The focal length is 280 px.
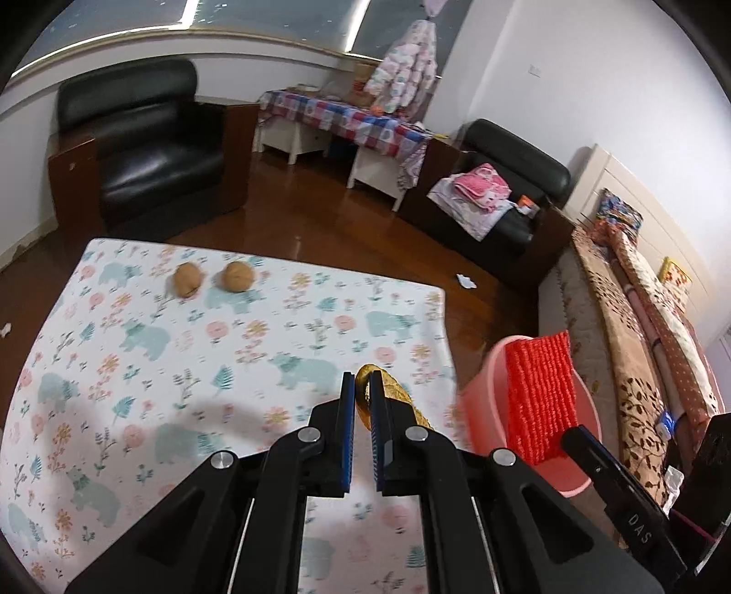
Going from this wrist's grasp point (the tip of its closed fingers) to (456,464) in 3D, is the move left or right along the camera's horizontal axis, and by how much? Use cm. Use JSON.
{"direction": "right", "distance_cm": 2.4}

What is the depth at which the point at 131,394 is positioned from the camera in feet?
0.589

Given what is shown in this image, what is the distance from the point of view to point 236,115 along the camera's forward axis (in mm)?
832

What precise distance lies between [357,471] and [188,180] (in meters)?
1.106

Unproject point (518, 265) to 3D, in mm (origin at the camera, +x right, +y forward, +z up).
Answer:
(851, 1363, 243)

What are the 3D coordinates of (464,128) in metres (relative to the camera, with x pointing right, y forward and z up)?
(0.736, 1.636, 1.318)

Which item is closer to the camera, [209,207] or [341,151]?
[209,207]

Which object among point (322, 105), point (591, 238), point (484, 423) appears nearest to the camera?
point (484, 423)

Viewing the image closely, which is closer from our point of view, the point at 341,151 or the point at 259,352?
the point at 259,352

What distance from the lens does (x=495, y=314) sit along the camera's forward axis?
49.41 inches

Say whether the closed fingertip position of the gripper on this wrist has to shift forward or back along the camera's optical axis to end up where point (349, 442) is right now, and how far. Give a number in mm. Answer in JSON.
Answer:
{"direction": "back", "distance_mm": 54}

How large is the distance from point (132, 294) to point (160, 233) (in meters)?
0.883

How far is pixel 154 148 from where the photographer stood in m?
0.806

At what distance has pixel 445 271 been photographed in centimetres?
137.7

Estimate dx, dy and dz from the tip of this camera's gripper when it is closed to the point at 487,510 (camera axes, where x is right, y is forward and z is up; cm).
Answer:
(3.2, -7.6, -1.7)

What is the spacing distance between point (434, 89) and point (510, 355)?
2.185m

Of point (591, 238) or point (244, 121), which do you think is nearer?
point (244, 121)

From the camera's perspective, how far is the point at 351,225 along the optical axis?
143.8 centimetres

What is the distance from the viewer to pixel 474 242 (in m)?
1.436

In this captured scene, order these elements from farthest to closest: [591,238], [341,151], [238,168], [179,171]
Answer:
[341,151], [591,238], [238,168], [179,171]

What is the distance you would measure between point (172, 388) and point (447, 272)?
1.343m

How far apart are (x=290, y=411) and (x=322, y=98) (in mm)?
2112

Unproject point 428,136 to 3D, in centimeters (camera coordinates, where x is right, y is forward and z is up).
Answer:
(36.0, 130.8, 95.1)

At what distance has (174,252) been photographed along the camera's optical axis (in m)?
0.290

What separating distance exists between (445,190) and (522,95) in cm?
113.4

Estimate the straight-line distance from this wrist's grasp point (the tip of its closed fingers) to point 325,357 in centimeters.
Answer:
15.1

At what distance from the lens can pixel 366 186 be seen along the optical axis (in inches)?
71.91
